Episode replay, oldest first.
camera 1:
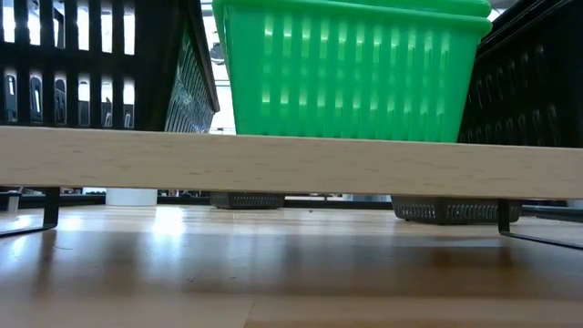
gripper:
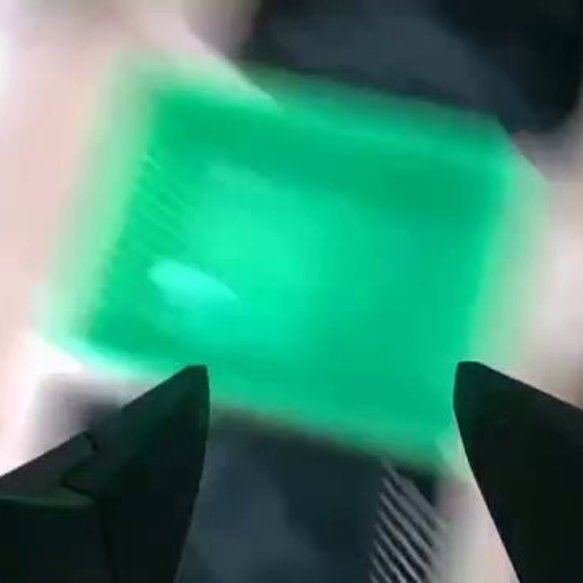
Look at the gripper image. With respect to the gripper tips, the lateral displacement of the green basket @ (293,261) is 0.005 m to the left.
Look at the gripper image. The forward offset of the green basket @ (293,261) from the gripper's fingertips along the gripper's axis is 0.152 m.
